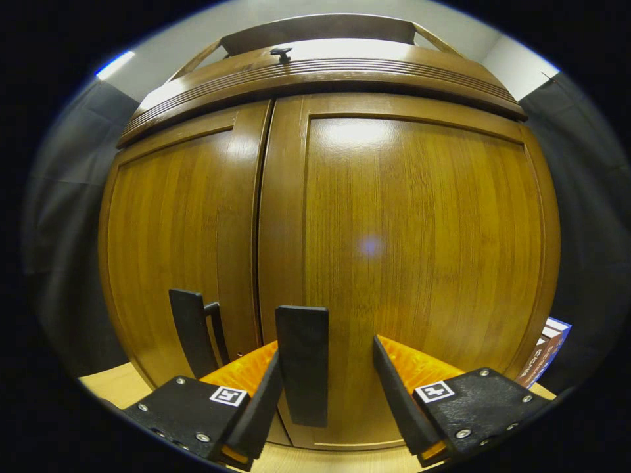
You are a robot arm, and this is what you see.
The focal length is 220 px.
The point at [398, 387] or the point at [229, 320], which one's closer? point at [398, 387]
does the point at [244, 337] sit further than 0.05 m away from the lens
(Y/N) Y
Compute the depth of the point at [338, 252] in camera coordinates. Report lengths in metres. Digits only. 0.124
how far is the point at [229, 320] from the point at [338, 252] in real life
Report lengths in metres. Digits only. 0.092
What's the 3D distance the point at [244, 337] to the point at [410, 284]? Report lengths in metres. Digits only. 0.117
